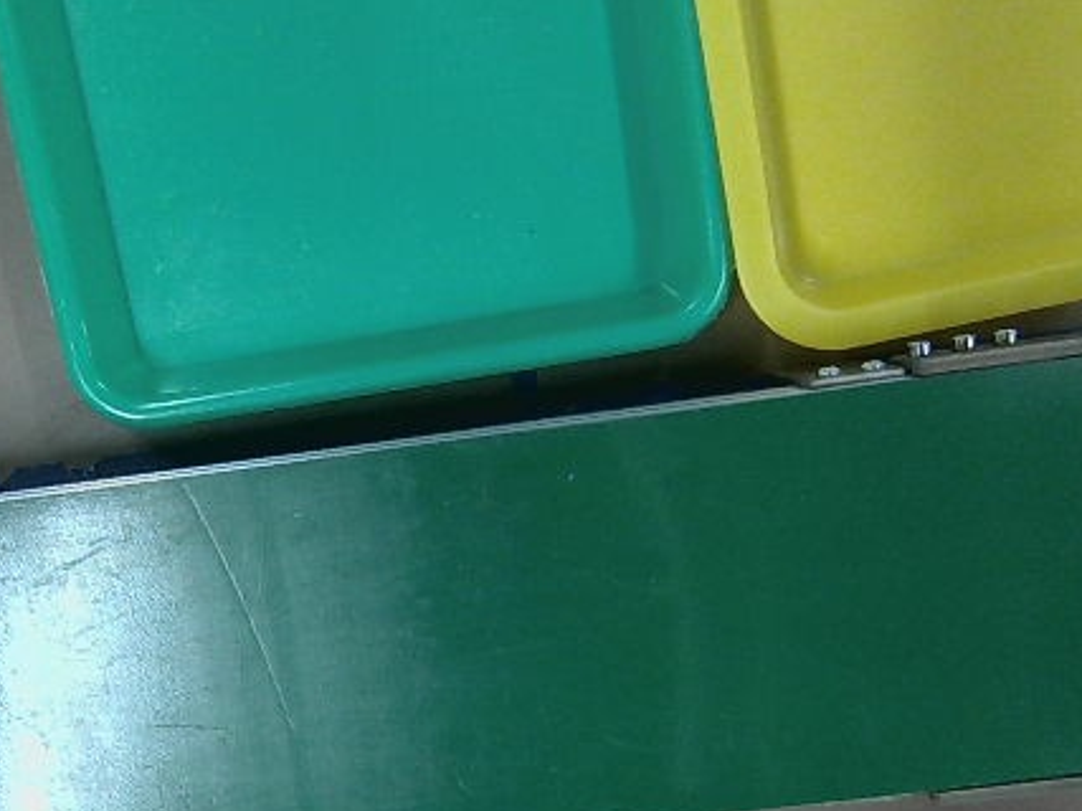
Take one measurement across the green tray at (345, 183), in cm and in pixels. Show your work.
Physical size ≈ 24.8 cm
Edge pixels: (30, 206), (707, 107)
Size in pixels = √((707 − 30)² + (206 − 107)²) = 684 px
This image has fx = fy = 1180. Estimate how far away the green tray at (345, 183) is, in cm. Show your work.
Depth = focal length × physical size ÷ size in pixels = 1180 × 24.8 ÷ 684 = 42.8 cm
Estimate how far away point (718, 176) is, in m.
0.422
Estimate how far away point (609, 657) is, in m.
0.420
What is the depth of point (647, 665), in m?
0.421
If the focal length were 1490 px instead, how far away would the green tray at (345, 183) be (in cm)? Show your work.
Depth = focal length × physical size ÷ size in pixels = 1490 × 24.8 ÷ 684 = 54.0 cm
